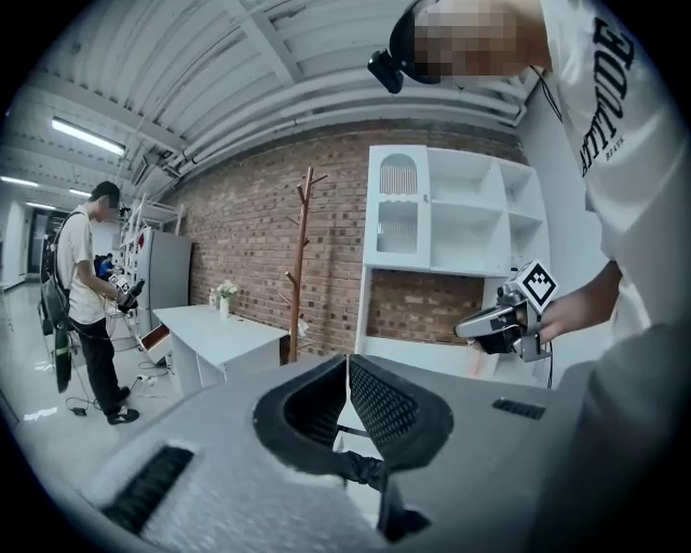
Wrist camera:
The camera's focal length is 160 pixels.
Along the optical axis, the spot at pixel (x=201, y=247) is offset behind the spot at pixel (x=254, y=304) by 253 millimeters.
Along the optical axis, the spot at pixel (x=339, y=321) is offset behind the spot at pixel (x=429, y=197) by 436 millimeters.
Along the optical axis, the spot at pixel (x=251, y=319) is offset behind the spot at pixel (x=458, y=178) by 478 millimeters.
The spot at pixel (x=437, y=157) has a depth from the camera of 701 millimeters.
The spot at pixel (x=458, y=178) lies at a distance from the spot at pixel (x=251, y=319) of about 1896 millimeters.
